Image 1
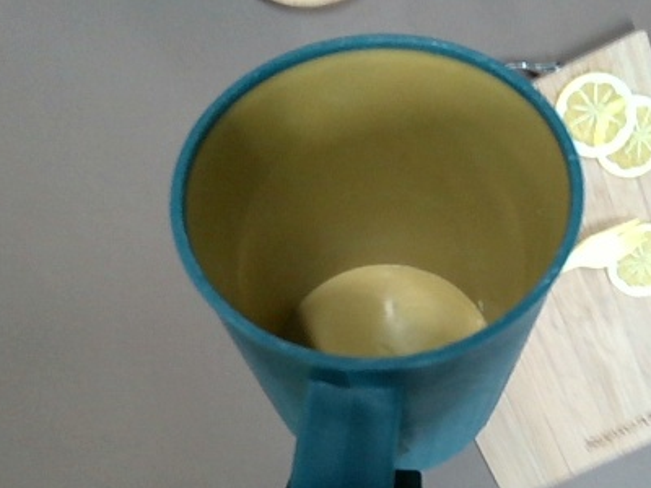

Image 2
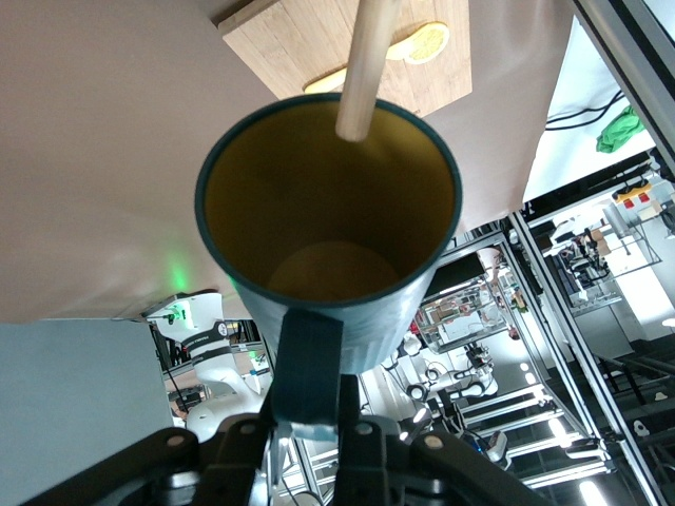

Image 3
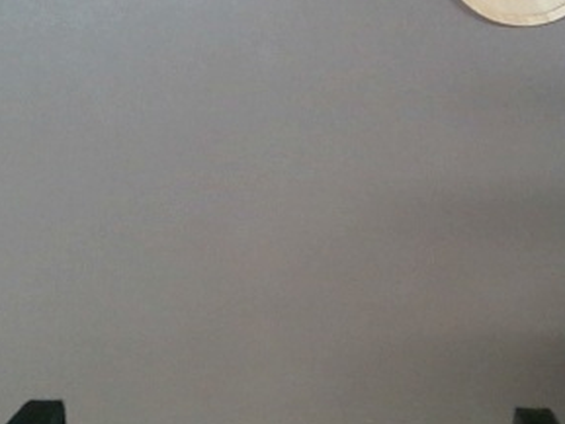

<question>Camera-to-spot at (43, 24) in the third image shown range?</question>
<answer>Looks like 605 millimeters.</answer>
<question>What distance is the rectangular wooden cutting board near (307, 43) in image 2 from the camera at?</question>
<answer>Looks like 426 millimeters.</answer>
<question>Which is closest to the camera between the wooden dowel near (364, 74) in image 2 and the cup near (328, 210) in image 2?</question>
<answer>The closer one is the wooden dowel.</answer>
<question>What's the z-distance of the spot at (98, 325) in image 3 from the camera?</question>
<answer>Somewhere near 671 millimeters.</answer>
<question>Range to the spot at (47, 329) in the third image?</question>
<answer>Roughly 675 millimeters.</answer>
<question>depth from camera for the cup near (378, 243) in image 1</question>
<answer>The camera is 202 millimeters from the cup near (378, 243) in image 1.</answer>
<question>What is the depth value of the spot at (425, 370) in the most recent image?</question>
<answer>About 659 millimeters from the camera.</answer>
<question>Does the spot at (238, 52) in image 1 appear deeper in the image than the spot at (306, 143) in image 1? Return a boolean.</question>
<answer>true</answer>
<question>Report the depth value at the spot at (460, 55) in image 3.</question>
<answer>Estimated at 586 millimeters.</answer>
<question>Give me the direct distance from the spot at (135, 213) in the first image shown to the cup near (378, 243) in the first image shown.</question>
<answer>About 333 millimeters.</answer>
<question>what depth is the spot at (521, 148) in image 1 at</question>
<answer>The depth is 145 millimeters.</answer>
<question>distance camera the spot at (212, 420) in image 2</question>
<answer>It's about 1006 millimeters away.</answer>
